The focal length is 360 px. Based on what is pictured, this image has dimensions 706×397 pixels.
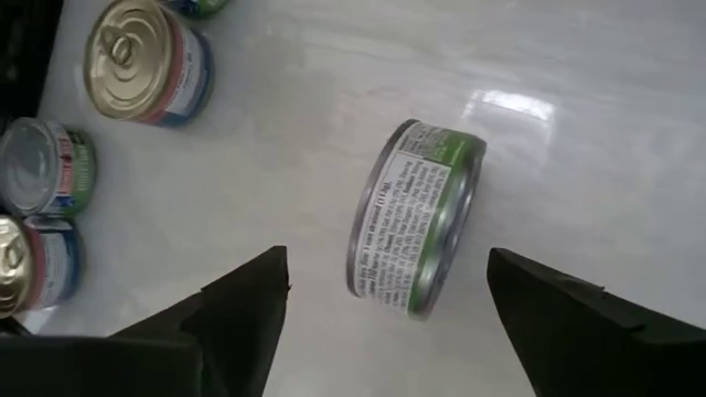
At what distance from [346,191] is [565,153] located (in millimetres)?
123

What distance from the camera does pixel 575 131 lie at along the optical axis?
7.08 inches

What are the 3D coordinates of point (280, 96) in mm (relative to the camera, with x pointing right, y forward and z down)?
(-53, 248, -71)

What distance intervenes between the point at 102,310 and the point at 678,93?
0.43 m

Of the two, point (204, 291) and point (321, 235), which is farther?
point (321, 235)

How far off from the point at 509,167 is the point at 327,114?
0.12 metres

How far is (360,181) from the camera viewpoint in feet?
0.74

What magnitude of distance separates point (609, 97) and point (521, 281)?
139mm

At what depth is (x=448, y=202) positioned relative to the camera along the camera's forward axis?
129 mm

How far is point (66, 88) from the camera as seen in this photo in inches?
13.46

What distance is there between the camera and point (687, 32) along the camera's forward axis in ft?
0.54

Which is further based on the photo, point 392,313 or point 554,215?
point 392,313

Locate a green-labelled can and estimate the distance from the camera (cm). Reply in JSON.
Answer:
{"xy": [417, 221], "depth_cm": 13.1}

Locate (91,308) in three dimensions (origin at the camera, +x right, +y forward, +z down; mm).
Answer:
(-242, 323, 99)

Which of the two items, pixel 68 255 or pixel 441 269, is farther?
pixel 68 255

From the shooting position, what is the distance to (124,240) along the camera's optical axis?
12.11 inches

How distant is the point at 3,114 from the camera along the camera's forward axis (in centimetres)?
33.8

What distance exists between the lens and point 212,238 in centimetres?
26.9
